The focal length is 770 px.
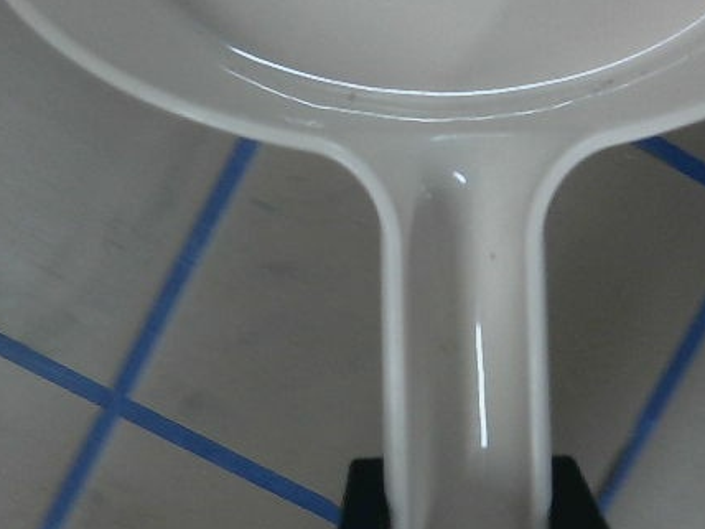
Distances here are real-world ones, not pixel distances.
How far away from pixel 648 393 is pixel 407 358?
249 millimetres

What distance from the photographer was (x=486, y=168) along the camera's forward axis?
142 millimetres

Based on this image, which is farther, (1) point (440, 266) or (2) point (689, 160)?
(2) point (689, 160)

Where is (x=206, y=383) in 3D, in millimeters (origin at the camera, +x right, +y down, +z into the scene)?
(-68, 56, 368)

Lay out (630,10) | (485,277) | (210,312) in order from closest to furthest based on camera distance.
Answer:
(485,277), (630,10), (210,312)

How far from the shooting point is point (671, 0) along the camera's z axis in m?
0.181

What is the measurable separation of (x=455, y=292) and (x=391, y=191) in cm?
2.2

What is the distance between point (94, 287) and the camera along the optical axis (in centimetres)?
36.5

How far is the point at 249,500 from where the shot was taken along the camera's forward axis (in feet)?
1.234

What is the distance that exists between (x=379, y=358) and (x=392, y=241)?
0.733 ft

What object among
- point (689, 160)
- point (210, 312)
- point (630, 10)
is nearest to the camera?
point (630, 10)

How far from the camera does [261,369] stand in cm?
36.5

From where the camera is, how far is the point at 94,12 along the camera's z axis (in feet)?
0.534

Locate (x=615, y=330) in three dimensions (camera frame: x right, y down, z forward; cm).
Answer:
(12.1, 3.1, 34.8)

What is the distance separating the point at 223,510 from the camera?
14.88 inches

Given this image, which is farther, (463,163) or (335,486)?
(335,486)

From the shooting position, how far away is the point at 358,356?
36.0 cm

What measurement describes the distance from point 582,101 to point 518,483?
8.8 centimetres

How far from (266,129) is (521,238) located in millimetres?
52

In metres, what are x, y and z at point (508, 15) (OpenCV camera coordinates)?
(0.039, -0.062, 0.187)

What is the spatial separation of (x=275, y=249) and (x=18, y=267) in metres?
0.120

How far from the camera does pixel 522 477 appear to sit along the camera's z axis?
136 millimetres

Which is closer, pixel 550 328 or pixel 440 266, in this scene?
pixel 440 266
